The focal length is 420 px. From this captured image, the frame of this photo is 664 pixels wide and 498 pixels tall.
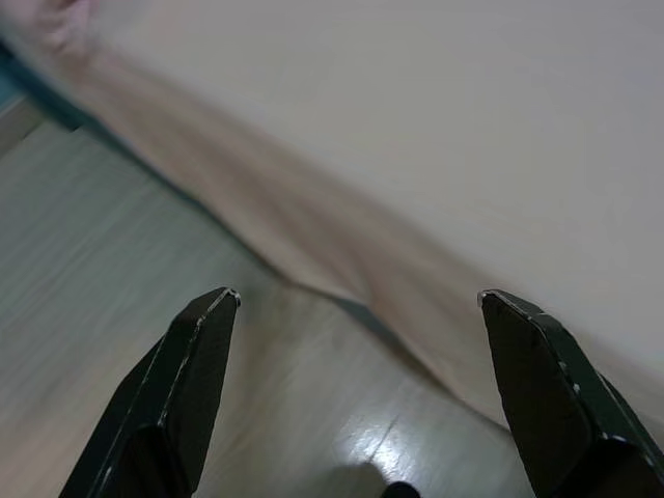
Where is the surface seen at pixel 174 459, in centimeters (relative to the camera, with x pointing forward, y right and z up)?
(7.0, -2.7, -3.6)

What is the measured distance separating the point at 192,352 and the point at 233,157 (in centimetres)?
31.7

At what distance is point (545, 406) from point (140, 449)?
70 mm

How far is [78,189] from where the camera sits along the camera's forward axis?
2.820 ft

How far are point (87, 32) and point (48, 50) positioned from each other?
0.049m

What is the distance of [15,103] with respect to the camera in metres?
0.847

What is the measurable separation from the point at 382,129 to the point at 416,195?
61mm

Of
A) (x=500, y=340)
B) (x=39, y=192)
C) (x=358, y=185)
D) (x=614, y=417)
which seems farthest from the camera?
(x=39, y=192)

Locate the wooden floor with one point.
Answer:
(125,310)

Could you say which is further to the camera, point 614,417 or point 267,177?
point 267,177

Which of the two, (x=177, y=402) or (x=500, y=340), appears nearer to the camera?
(x=177, y=402)

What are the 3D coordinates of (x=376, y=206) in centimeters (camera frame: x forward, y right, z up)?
(30.8, 2.9, 2.7)

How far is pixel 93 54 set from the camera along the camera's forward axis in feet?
1.320

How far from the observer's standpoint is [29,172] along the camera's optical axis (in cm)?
86.2

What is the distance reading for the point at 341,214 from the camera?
0.328 meters

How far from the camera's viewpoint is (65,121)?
2.889 feet

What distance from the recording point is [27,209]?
85.2 cm

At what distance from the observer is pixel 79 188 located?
0.860 metres
